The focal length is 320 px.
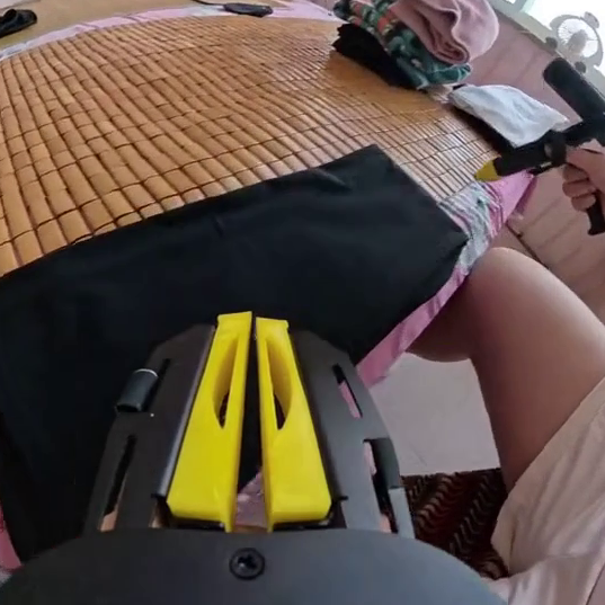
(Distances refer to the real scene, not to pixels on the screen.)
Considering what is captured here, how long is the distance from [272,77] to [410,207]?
16.04 inches

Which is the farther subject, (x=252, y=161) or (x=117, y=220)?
(x=252, y=161)

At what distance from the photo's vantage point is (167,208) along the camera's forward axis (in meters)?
0.313

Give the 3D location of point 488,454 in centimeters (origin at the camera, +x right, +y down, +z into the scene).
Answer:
(68.8, 53.1, 97.7)

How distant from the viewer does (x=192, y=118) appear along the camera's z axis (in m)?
0.422

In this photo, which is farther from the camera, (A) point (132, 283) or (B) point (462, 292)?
(B) point (462, 292)

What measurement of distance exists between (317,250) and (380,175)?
0.690 ft

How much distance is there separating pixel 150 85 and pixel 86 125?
16.5 cm

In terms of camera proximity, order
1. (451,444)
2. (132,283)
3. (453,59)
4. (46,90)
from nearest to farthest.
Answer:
(132,283) < (46,90) < (453,59) < (451,444)

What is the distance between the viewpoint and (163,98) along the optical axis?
0.436 meters

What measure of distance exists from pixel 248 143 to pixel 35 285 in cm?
33.2

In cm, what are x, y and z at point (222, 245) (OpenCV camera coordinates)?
(-7.7, -5.6, 30.0)

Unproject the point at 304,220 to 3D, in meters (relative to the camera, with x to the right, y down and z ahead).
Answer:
(0.004, -0.091, 0.349)

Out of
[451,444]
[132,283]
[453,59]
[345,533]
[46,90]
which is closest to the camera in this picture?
[345,533]

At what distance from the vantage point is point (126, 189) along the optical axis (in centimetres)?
31.1

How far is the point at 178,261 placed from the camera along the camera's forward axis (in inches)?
10.82

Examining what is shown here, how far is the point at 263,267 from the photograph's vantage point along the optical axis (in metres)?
0.301

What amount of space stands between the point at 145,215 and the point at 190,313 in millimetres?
130

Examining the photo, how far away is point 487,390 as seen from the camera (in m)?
0.427

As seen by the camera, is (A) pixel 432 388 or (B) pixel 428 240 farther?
(A) pixel 432 388

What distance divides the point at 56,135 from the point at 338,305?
451 millimetres

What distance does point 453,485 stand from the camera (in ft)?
1.513

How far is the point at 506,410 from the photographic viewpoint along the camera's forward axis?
1.216ft
